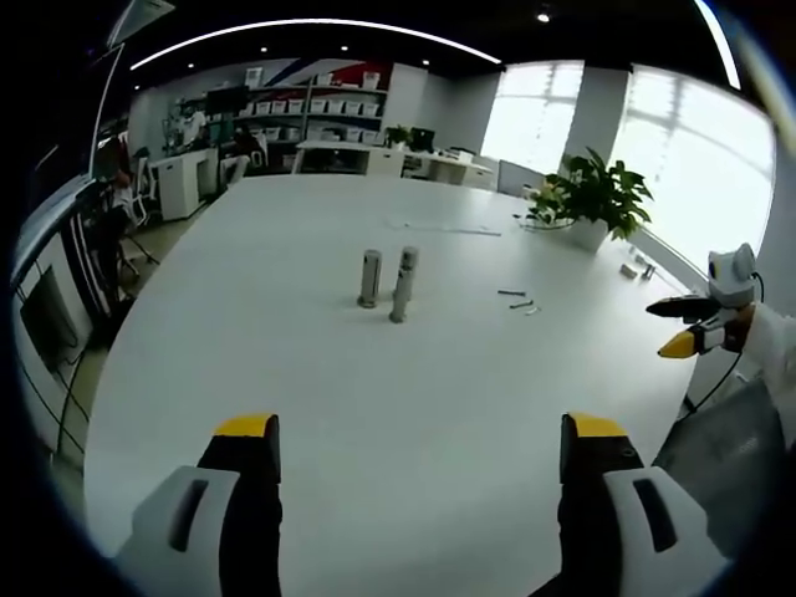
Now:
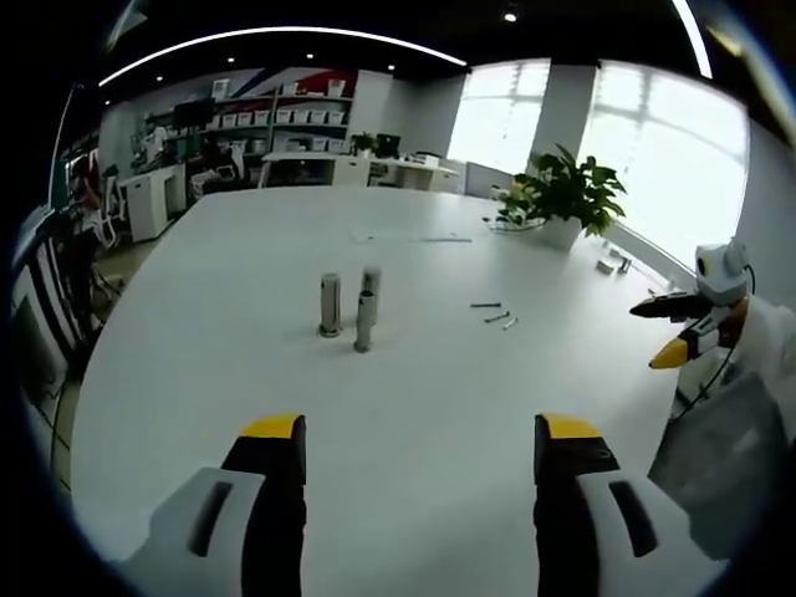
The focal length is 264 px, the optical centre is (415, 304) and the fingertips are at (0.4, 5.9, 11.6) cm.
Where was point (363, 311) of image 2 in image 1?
[402, 284]
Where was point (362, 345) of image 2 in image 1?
[397, 316]
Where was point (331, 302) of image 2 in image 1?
[372, 276]
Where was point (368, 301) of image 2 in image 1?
[406, 276]
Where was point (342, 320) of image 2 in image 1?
[380, 293]
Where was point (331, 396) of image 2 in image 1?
[365, 362]
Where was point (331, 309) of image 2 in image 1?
[371, 282]
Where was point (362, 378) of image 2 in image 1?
[396, 348]
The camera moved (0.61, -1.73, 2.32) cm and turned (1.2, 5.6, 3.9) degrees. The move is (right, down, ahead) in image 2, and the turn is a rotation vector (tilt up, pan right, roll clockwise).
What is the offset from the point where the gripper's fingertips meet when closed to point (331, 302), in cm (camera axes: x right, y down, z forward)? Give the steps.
In image 1: (372, 276)
Lens distortion: small
Corrected for the turn = (372, 276) rotated by (-1.2, -5.6, -3.9) degrees = (343, 285)
Disparity in y = 285 - 302 = -17 px
Pixels from centre = 285 - 304 = -19 px
Depth = (focal length * move down - pixels from centre * move ahead) / disparity = (264 * (-1.73) - (-19) * 2.32) / (-17) = (-456.72 - (-44.08)) / (-17) = -412.64 / (-17) = 24.3 cm
Right of the camera ~ -8.0 cm
Down from the camera ~ -0.1 cm
From the fingertips = (right, down, depth) - fingertips = (-8.0, -0.1, 24.3) - (0.4, 5.9, 11.6) = (-8.4, -6.0, 12.7) cm
If I closed now, would that point be between the fingertips? no
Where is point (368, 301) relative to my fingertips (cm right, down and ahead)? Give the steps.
In image 1: (406, 276)
Lens distortion: small
Corrected for the turn = (406, 276) rotated by (-1.2, -5.6, -3.9) degrees = (378, 283)
Disparity in y = 283 - 301 = -18 px
Pixels from centre = 283 - 304 = -21 px
Depth = (focal length * move down - pixels from centre * move ahead) / disparity = (264 * (-1.73) - (-21) * 2.32) / (-18) = (-456.72 - (-48.72)) / (-18) = -408 / (-18) = 22.7 cm
Right of the camera = (x - centre x) * depth / focal length = (368 - 415) * 22.7 / 264 = -4.0 cm
Down from the camera = (y - centre y) * depth / focal length = (301 - 304) * 22.7 / 264 = -0.3 cm
From the fingertips = (right, down, depth) - fingertips = (-4.0, -0.3, 22.7) - (0.4, 5.9, 11.6) = (-4.4, -6.2, 11.1) cm
If I closed now, would that point be between the fingertips? no
